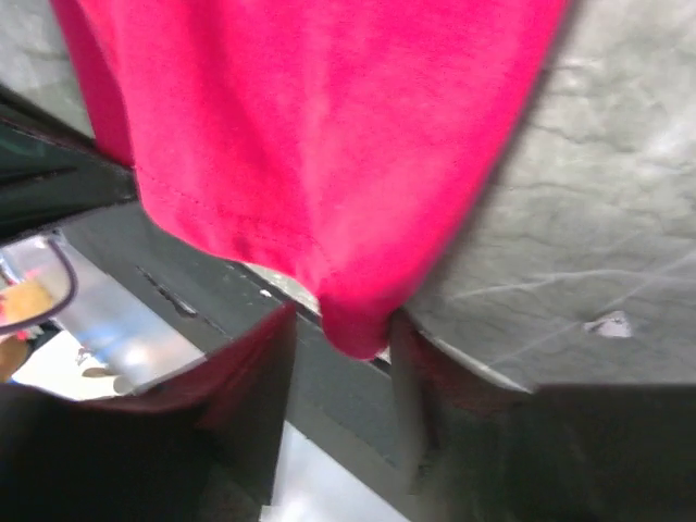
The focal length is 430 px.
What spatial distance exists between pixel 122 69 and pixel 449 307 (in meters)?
0.12

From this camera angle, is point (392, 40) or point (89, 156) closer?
point (392, 40)

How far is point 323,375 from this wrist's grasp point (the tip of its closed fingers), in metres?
0.08

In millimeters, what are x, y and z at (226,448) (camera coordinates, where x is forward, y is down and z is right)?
(71, 32, -22)

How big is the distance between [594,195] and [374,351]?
0.291ft

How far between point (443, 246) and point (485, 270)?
0.044ft

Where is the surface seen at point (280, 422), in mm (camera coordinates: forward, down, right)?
(116, 45, -21)

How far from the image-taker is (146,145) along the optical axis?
141 mm

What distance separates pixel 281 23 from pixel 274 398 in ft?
0.31

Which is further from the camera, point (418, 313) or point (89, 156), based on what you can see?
point (89, 156)

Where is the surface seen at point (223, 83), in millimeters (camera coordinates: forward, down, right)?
(124, -51, -39)

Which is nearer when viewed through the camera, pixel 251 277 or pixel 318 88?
pixel 318 88

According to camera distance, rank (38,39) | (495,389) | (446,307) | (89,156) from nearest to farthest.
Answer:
(495,389), (446,307), (89,156), (38,39)

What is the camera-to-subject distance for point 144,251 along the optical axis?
28.2 cm

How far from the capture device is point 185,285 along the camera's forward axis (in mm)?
267

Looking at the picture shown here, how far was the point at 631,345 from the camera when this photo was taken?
103mm

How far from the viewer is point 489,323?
12.8 cm

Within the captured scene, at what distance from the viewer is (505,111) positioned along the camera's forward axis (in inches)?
3.44

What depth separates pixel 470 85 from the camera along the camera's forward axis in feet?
0.29

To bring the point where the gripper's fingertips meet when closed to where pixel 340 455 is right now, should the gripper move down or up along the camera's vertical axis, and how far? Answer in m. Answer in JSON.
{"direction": "down", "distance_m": 0.099}

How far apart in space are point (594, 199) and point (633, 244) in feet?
0.04

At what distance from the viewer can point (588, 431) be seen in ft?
0.10

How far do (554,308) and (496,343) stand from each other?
0.083ft

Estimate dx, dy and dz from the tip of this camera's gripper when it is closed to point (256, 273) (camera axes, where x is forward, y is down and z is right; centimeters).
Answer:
(5.5, -1.1, -4.3)

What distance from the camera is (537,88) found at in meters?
0.09

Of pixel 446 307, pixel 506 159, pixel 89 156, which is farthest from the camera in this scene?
pixel 89 156

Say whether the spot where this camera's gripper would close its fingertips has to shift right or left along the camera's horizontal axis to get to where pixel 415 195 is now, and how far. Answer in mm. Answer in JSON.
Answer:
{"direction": "right", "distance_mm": 20}
